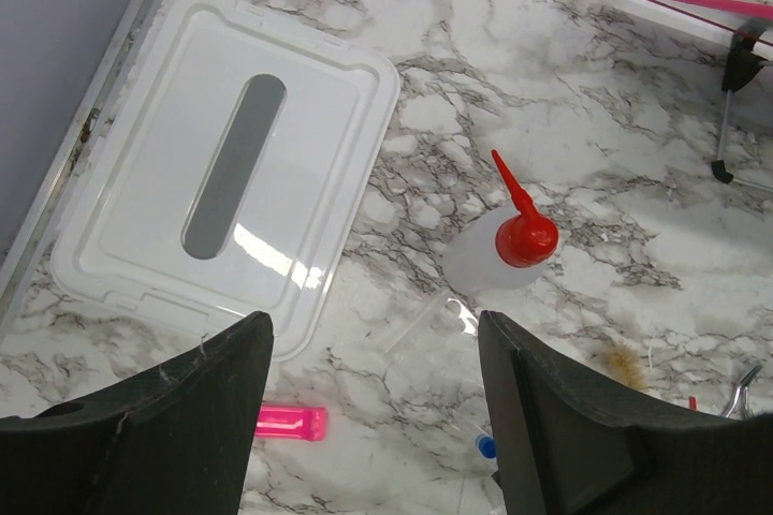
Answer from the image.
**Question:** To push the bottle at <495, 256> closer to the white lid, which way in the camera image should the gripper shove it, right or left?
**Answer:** Left.

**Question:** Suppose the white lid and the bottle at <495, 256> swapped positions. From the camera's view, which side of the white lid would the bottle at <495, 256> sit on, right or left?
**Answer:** Left.

